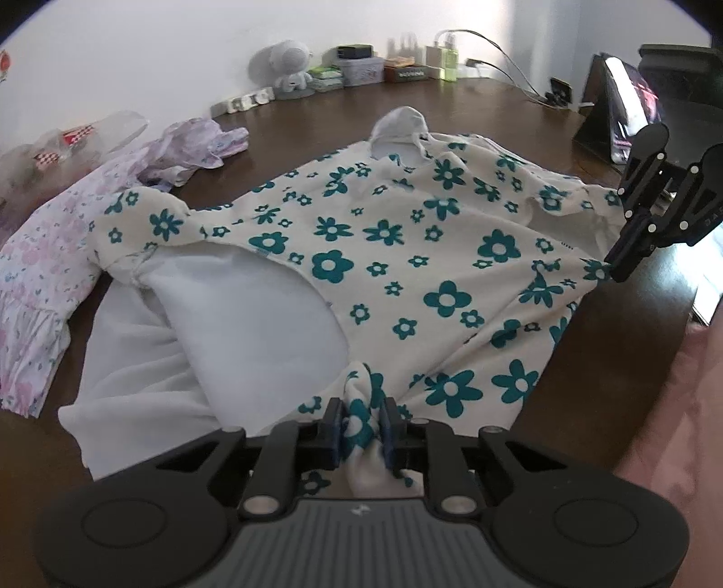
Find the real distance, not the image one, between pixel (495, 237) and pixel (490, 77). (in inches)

32.7 inches.

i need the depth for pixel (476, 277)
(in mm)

220 millimetres.

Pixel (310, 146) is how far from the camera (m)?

0.397 metres.

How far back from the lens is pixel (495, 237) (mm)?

247 millimetres.

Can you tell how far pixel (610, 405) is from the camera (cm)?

17.6 centimetres.

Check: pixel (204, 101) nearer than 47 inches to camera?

Yes.

